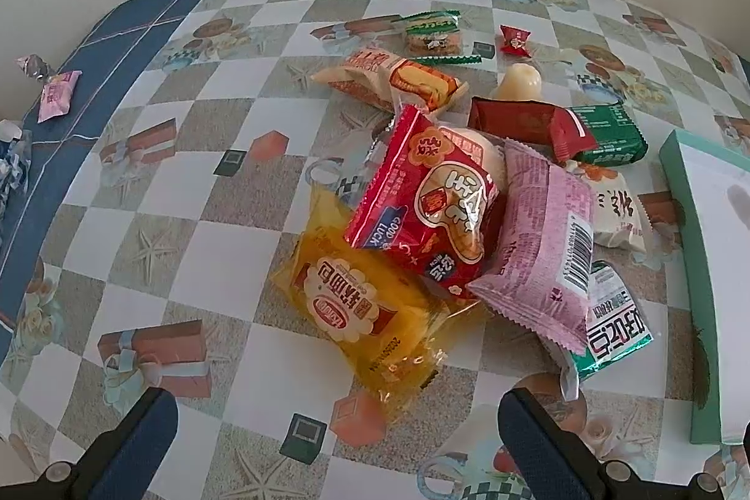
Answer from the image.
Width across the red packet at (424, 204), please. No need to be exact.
around 5 cm
